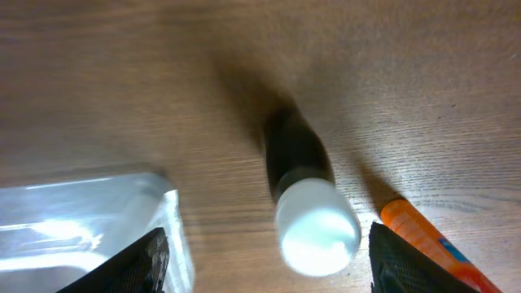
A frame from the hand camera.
Which way should the orange tube be pushed to move it toward the nearest side edge of the photo, left or right?
1: right
2: left
-> 1: right
If some code reports x(the white cap near column 317, row 224) < x(the orange tube) for this photo, which way across the image, right or left, does its x-axis run?
1: left
2: right
-> 2: right
